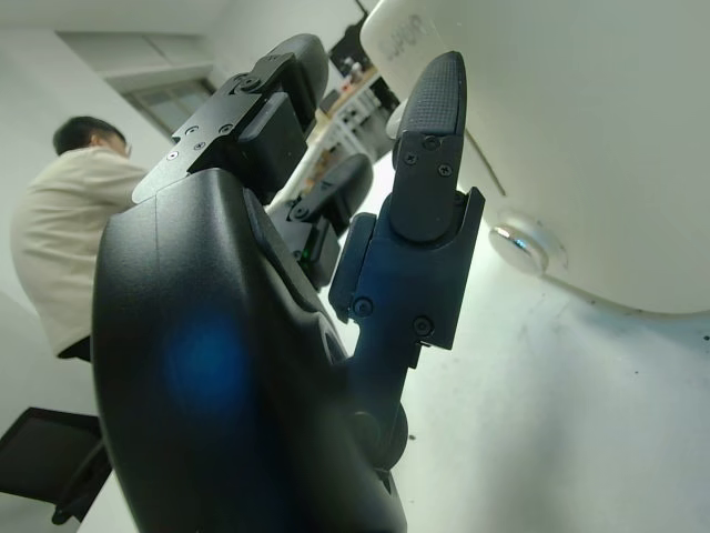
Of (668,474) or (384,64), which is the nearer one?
(668,474)

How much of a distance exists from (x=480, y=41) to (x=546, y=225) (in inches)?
2.55

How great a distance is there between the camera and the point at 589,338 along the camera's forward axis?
12.6cm

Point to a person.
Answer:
(61, 255)

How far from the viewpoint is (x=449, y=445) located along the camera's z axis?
0.137 metres

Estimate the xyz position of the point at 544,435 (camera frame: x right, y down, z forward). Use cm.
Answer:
(7.0, 6.3, 11.5)

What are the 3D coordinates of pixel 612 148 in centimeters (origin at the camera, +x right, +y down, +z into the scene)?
(6.6, -2.7, 8.1)

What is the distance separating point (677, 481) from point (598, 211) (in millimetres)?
77

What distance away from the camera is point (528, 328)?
147mm

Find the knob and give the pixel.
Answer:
[521,248]

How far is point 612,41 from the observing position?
65 millimetres

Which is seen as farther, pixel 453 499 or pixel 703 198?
pixel 453 499

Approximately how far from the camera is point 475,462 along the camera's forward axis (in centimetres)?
12.5

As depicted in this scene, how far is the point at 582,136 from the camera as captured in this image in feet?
0.273

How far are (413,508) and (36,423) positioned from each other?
3.043 feet

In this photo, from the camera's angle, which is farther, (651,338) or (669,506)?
(651,338)

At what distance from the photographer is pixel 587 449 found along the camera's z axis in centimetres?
10.4

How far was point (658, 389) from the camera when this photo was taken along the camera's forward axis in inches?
3.99

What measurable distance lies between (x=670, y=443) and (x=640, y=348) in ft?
0.105
